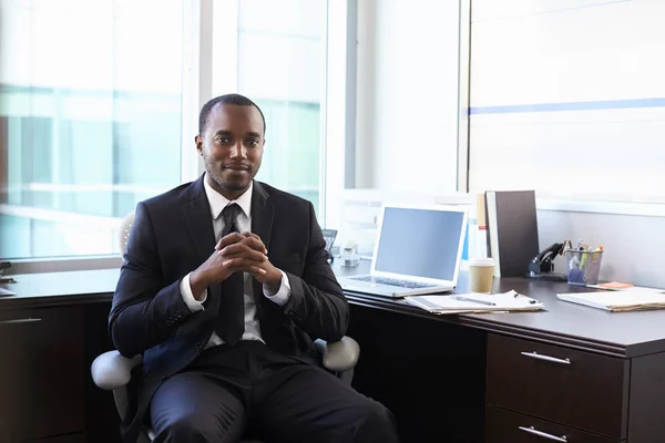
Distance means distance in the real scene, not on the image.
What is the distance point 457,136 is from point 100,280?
5.19ft

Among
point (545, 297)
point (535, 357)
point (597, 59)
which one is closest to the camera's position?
point (535, 357)

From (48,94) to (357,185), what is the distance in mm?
1582

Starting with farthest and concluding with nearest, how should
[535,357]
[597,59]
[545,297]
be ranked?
1. [597,59]
2. [545,297]
3. [535,357]

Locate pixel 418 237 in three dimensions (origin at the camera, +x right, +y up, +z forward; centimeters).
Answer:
(29, -5, 288)

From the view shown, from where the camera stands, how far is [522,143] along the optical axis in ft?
10.9

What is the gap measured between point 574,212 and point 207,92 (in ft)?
4.86

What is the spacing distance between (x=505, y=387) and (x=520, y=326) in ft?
0.56

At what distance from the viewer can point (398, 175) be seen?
3.90 metres

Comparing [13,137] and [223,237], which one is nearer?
[223,237]

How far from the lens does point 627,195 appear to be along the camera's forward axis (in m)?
2.96

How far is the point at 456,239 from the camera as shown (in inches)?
109

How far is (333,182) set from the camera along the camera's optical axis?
406 centimetres

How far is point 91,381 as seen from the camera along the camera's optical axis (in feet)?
8.55

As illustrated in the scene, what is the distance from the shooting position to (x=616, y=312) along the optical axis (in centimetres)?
236

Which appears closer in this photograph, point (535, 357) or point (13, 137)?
point (535, 357)

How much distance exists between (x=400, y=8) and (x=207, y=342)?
2128 mm

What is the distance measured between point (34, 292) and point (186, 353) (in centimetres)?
53

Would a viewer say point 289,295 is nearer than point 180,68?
Yes

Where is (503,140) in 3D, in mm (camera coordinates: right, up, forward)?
(672, 320, 3389)

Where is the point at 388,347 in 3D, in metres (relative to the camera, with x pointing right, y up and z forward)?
(0.19, -0.44, 2.98)

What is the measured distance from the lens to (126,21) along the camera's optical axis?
3193mm

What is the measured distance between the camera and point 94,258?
3.16m
